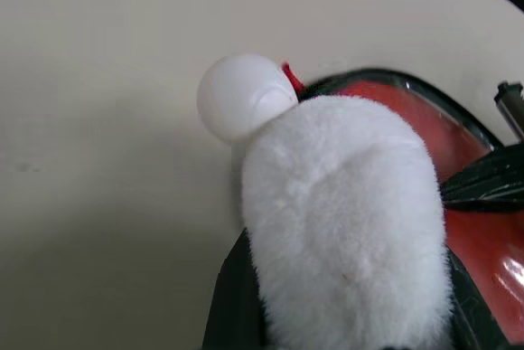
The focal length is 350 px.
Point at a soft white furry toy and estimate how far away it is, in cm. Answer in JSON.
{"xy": [348, 230], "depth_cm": 6.1}
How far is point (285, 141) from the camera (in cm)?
7.0
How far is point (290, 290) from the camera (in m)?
0.062
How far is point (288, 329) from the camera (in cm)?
6.1
